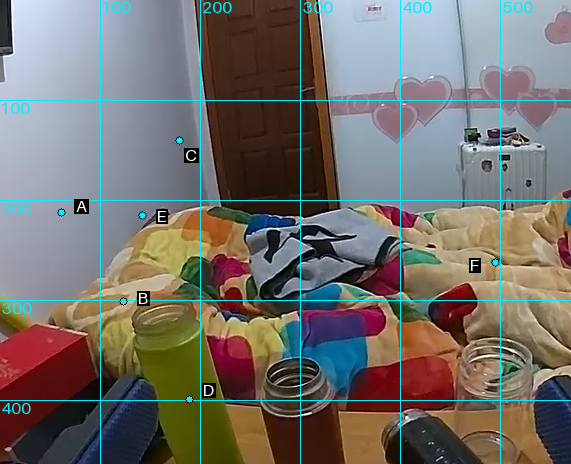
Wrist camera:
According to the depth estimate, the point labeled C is 2.9 m from the camera.
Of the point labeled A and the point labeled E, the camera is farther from the point labeled E.
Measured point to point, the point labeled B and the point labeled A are 1.2 m apart.
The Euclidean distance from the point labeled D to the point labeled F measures 0.8 m.
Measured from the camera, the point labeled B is 0.8 m away.
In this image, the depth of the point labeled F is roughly 1.0 m.
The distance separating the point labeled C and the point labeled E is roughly 0.7 m.
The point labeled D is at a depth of 0.3 m.
